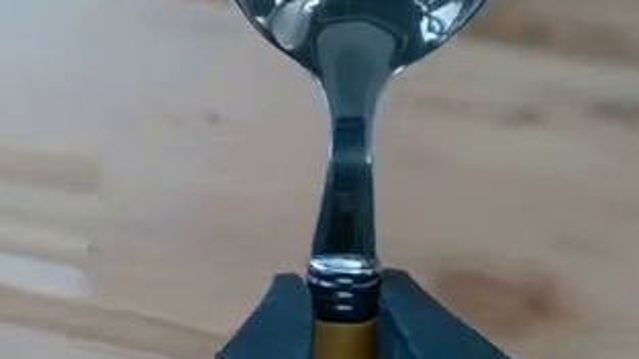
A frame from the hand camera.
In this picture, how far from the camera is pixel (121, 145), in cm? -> 18.1 centimetres
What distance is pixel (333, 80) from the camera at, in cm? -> 10.4 centimetres
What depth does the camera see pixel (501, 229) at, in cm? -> 17.7 centimetres
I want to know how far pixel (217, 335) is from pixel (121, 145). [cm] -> 6.0 centimetres
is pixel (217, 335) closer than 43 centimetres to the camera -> yep
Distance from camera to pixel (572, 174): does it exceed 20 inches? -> nope
